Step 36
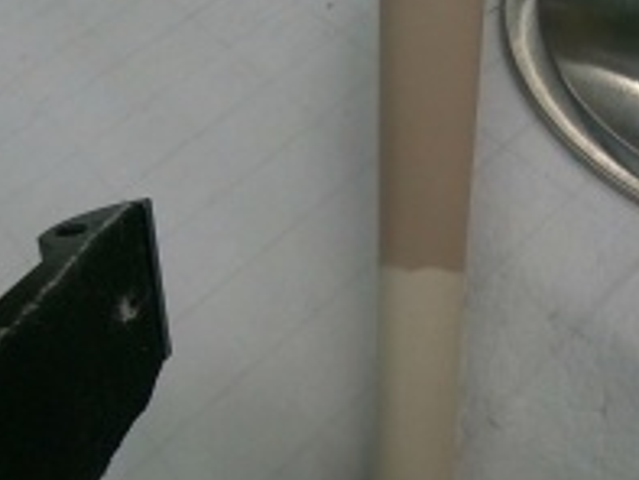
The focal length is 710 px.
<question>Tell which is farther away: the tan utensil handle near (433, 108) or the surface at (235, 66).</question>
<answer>the surface at (235, 66)</answer>
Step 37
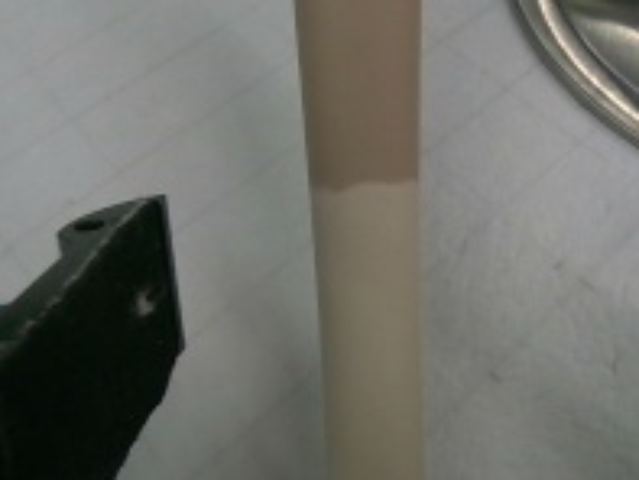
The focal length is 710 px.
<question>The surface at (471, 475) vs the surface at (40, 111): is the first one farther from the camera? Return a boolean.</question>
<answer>false</answer>
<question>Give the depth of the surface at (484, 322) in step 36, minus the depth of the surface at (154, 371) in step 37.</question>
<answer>43 mm</answer>
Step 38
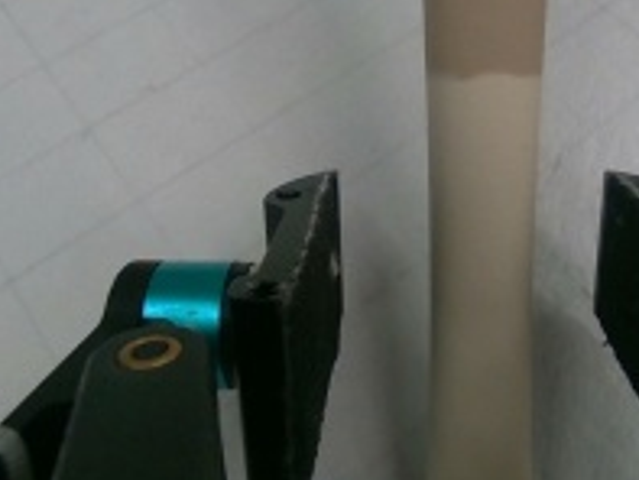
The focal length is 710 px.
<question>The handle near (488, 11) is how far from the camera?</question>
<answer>77 mm</answer>
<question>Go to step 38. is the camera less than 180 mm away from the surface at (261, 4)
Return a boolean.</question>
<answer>true</answer>
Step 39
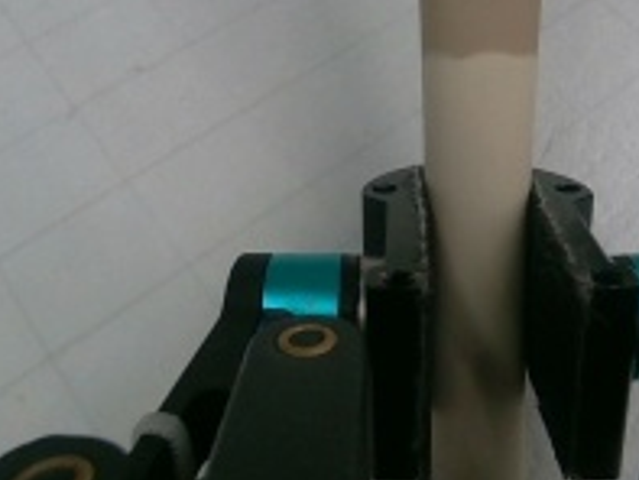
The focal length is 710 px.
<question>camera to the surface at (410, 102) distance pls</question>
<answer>126 mm</answer>
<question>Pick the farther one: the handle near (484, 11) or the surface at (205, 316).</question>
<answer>the surface at (205, 316)</answer>
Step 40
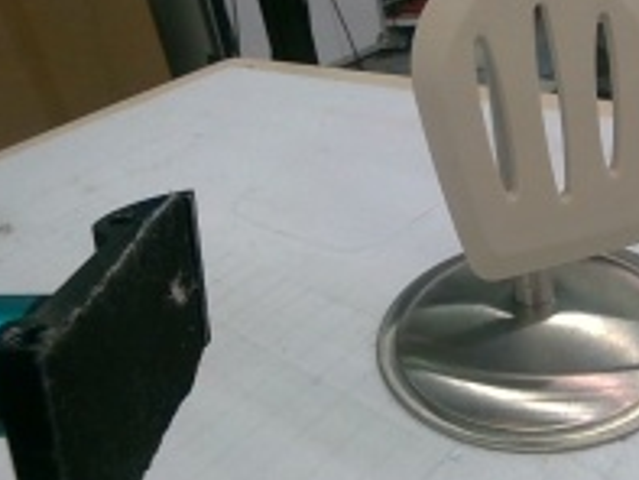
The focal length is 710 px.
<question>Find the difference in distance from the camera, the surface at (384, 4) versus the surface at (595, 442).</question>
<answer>2731 mm</answer>
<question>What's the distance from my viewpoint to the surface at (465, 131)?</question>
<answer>211 mm</answer>
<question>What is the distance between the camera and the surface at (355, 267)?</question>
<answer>400 mm</answer>
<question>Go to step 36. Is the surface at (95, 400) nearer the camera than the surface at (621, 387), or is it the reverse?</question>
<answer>the surface at (95, 400)</answer>
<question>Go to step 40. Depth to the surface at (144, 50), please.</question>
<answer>2154 mm</answer>
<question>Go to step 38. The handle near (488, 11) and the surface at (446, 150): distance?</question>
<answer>17 mm</answer>
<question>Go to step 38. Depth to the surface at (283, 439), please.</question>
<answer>68 mm</answer>
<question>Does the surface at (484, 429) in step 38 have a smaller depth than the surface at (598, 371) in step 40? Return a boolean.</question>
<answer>true</answer>
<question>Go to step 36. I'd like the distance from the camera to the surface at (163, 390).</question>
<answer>143 mm</answer>
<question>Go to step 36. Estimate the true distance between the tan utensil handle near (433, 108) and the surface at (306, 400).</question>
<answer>60 mm</answer>
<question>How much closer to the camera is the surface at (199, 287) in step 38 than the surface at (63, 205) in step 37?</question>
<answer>67 mm</answer>
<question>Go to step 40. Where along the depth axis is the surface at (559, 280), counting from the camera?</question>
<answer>331 mm</answer>
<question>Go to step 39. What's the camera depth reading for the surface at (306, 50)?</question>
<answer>132 mm</answer>
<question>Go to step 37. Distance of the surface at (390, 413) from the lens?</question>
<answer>90 mm</answer>
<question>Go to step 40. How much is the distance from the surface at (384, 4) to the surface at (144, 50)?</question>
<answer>1237 mm</answer>
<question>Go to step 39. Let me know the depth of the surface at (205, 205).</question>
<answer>119 mm</answer>
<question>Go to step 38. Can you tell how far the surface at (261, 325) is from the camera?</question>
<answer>66 mm</answer>
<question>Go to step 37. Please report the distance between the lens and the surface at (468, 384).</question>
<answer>113 mm</answer>
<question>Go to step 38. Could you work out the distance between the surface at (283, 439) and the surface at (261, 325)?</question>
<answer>11 mm</answer>
